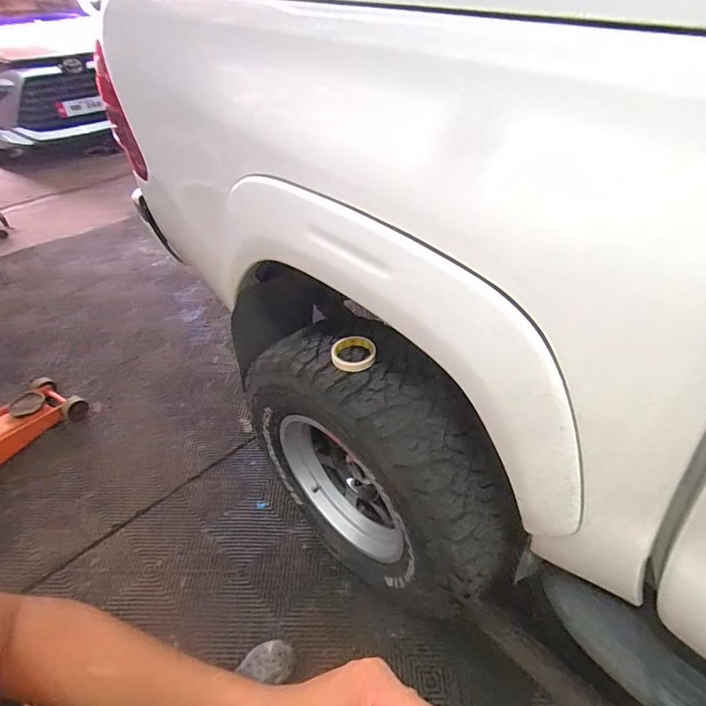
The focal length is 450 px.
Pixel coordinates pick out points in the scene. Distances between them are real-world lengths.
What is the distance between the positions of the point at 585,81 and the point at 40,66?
2.56 meters

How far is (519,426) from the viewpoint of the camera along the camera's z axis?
2.113 ft

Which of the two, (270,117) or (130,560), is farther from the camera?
(130,560)

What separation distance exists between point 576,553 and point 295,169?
1271 mm

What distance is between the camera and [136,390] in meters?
1.82

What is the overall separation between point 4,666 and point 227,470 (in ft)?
4.34

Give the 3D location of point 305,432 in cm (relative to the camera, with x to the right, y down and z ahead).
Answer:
(-13.6, 22.9, 128.2)

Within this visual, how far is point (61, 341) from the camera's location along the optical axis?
6.310 feet

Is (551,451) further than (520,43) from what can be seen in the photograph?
Yes

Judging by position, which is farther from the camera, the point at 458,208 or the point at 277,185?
the point at 277,185

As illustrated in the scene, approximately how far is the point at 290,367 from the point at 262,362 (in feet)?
0.38

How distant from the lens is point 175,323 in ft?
7.04

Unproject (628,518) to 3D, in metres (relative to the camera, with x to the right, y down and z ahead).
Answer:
(0.413, 0.248, 0.670)

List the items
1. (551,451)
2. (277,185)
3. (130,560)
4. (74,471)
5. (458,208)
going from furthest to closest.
1. (74,471)
2. (130,560)
3. (277,185)
4. (458,208)
5. (551,451)

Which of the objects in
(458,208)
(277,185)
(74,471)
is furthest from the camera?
(74,471)

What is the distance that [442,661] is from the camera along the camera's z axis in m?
1.23

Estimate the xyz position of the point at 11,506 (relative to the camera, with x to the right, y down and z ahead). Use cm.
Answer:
(-108.2, 48.7, 141.6)

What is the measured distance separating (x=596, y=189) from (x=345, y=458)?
0.89 meters

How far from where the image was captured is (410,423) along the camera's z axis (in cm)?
88.1

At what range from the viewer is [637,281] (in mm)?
574

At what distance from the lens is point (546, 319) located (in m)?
0.68

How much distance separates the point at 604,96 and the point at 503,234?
0.680 feet

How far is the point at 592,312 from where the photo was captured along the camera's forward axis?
0.62 metres
